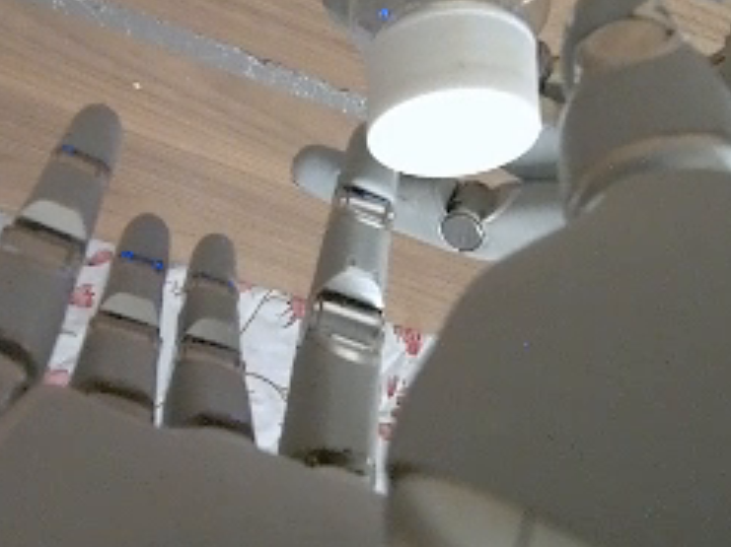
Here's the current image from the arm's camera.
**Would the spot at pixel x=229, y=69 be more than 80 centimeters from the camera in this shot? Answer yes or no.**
No.

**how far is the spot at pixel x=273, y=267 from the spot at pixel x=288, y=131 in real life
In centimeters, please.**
About 18.4 centimeters apart.

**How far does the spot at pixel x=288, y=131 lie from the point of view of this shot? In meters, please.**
It's about 0.394 meters away.

